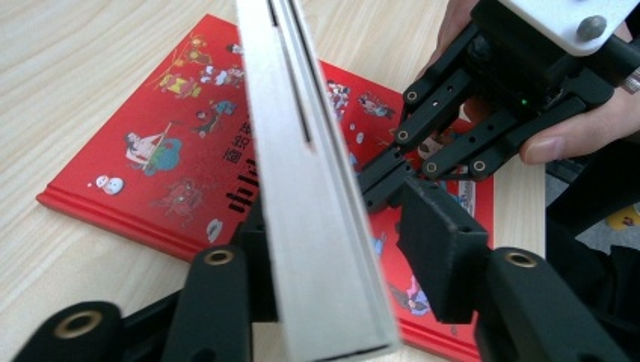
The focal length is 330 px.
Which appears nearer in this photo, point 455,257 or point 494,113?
point 455,257

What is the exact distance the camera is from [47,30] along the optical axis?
8.76 inches

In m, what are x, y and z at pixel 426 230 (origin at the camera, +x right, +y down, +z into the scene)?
(0.028, 0.013, 0.086)

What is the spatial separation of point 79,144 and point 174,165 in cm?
5.9

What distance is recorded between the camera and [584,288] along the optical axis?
1.036ft

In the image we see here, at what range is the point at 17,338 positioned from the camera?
0.454 ft

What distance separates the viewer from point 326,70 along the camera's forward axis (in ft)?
0.820

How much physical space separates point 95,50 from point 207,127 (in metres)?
0.106

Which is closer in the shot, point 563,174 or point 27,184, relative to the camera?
point 27,184

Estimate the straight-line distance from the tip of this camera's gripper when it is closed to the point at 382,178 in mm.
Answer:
68

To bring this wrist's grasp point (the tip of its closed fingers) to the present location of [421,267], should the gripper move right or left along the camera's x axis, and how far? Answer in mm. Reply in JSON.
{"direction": "right", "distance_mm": 17}

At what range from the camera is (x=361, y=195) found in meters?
0.178

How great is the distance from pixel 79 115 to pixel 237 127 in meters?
0.095

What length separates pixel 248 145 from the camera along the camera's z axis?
201 mm

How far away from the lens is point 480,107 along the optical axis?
185 millimetres

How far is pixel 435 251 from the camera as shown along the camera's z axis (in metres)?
0.081

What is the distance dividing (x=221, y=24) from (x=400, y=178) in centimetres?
18.4

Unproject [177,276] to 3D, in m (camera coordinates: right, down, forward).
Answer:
(-0.071, 0.049, 0.165)

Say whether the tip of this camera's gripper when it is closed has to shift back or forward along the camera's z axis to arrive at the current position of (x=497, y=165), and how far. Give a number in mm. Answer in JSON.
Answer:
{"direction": "forward", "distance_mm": 42}

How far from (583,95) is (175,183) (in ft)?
0.664

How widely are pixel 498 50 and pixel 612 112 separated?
55 millimetres

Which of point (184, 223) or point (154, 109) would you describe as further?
point (154, 109)

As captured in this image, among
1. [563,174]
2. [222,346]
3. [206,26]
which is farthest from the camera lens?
[563,174]

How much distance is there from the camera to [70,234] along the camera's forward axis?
0.163m

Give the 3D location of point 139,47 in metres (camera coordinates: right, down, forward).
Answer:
(-0.129, -0.096, 0.234)

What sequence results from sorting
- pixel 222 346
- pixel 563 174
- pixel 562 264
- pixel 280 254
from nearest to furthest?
pixel 222 346, pixel 280 254, pixel 562 264, pixel 563 174

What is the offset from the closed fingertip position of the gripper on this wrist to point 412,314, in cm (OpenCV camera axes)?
(3.9, 6.5, 6.0)
